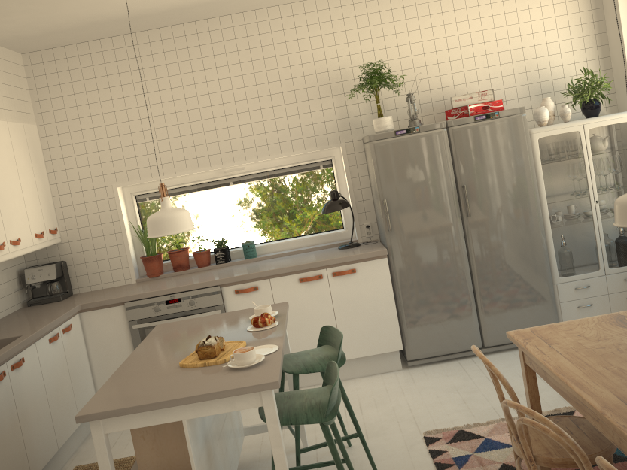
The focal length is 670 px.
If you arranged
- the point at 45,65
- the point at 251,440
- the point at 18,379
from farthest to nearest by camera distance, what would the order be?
the point at 45,65 > the point at 251,440 > the point at 18,379

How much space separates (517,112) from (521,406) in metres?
3.22

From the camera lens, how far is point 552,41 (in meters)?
5.25

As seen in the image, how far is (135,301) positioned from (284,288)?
109 centimetres

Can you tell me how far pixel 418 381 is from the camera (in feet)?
15.5

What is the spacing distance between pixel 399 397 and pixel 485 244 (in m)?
1.29

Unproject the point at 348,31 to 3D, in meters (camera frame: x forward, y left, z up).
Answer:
(5.22, -0.28, 1.60)

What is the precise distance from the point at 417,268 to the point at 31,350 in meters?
2.66

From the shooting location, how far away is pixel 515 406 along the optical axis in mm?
2048

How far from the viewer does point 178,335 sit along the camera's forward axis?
359cm

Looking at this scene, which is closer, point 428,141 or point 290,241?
point 428,141

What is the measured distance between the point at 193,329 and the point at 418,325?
6.34ft

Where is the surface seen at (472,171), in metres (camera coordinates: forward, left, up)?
(4.84, -1.15, 0.46)

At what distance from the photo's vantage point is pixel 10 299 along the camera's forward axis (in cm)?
503

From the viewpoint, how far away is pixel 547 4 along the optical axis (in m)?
5.22

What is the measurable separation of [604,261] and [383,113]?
1.99 m

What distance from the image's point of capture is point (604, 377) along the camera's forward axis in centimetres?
231

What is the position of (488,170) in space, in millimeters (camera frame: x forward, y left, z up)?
(4835, -1265, 468)

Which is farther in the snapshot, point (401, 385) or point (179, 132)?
point (179, 132)

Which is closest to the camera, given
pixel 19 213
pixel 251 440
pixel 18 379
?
pixel 18 379

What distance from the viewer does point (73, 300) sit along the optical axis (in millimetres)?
5089

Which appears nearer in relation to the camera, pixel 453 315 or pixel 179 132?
pixel 453 315

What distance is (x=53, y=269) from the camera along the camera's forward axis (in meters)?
5.18
